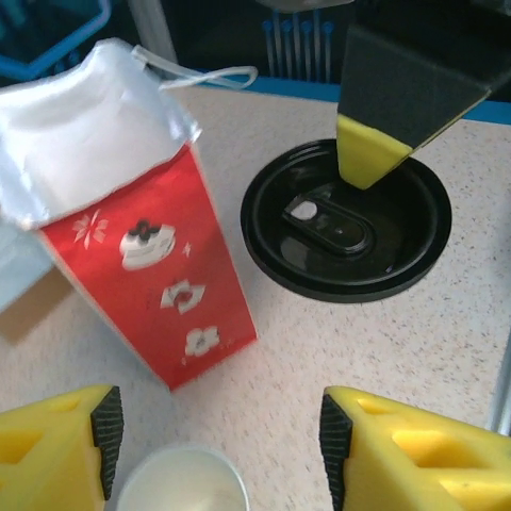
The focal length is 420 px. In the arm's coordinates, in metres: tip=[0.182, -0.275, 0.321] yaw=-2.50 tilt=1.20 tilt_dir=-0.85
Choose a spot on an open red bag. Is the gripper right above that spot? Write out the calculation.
Open red bag: at (160, 256)
Spot straight below the gripper: below the image
Error right in the image ≈ -0.069 m
Error up in the image ≈ 0.160 m
Image right, in the arm's axes = (cos(yaw), sin(yaw)) = (cos(-2.50), sin(-2.50)) = (-0.801, -0.598)
Image up, in the arm's axes = (-sin(yaw), cos(yaw)) = (0.598, -0.801)
Move = error right · image right + error up · image up = -0.069 · (-0.801, -0.598) + 0.160 · (0.598, -0.801) = (0.151, -0.087) m
Goal = tip + move = (0.182, -0.275) + (0.151, -0.087) = (0.333, -0.362) m
Length of the move = √(0.151² + (-0.087)²) = 0.174 m
Lined up (within 0.02 m)? 0.174 ≥ 0.02, so no
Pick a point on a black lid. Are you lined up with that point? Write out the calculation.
Black lid: at (346, 224)
Spot straight below the gripper: below the image
Error right in the image ≈ 0.049 m
Error up in the image ≈ 0.106 m
Image right, in the arm's axes = (cos(yaw), sin(yaw)) = (cos(-2.50), sin(-2.50)) = (-0.801, -0.598)
Image up, in the arm's axes = (-sin(yaw), cos(yaw)) = (0.598, -0.801)
Move = error right · image right + error up · image up = 0.049 · (-0.801, -0.598) + 0.106 · (0.598, -0.801) = (0.024, -0.114) m
Goal = tip + move = (0.182, -0.275) + (0.024, -0.114) = (0.206, -0.389) m
Length of the move = √(0.024² + (-0.114)²) = 0.116 m
Lined up (within 0.02 m)? 0.116 ≥ 0.02, so no
